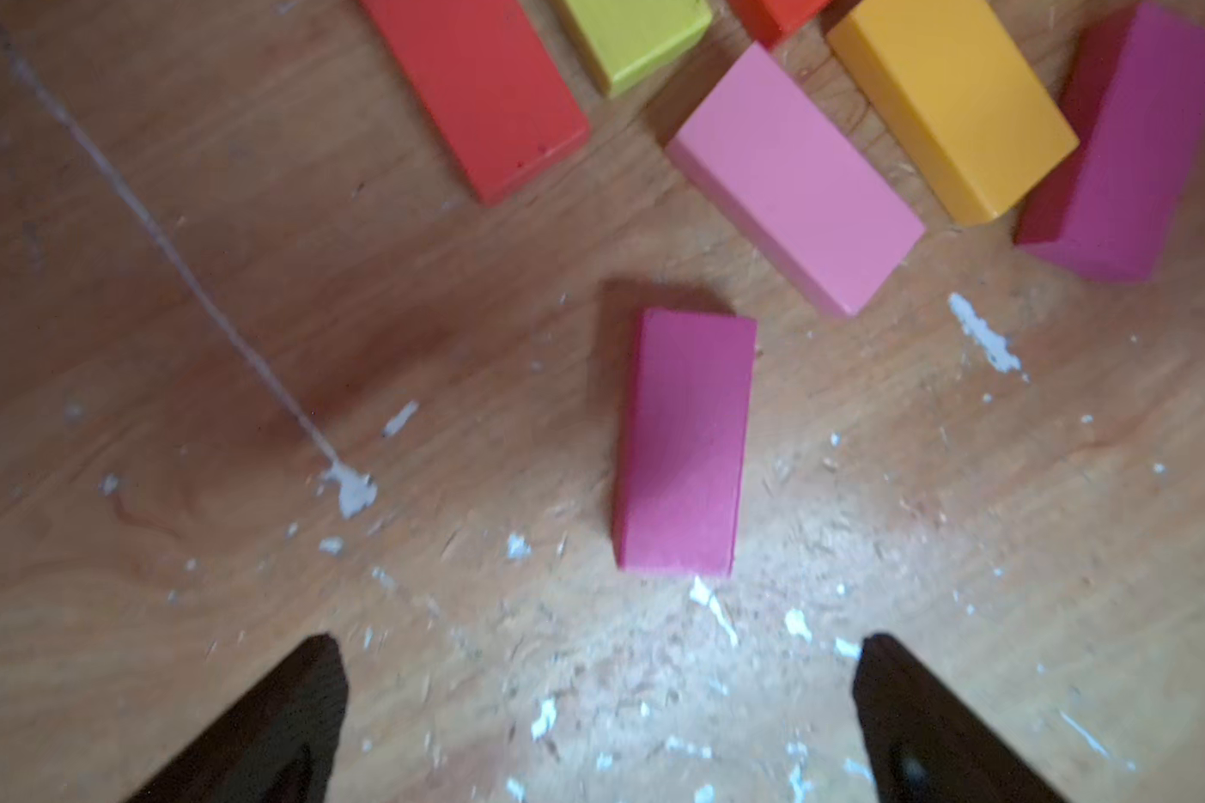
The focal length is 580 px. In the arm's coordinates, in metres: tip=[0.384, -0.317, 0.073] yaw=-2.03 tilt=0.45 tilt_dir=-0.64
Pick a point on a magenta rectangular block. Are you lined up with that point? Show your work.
Magenta rectangular block: pixel (1138, 97)
Where the gripper would land: (576, 537)
Error right in the image ≈ 0.135 m
Error up in the image ≈ 0.102 m
Image right, in the arm's axes = (cos(yaw), sin(yaw)) = (cos(-2.03), sin(-2.03)) = (-0.443, -0.896)
Image up, in the arm's axes = (-sin(yaw), cos(yaw)) = (0.896, -0.443)
Move = error right × image right + error up × image up = 0.135 × (-0.443, -0.896) + 0.102 × (0.896, -0.443) = (0.032, -0.166) m
Goal = tip + move = (0.384, -0.317) + (0.032, -0.166) = (0.416, -0.483) m
Length of the move = √(0.032² + (-0.166)²) = 0.169 m
Lined up (within 0.02 m)? 0.169 ≥ 0.02, so no
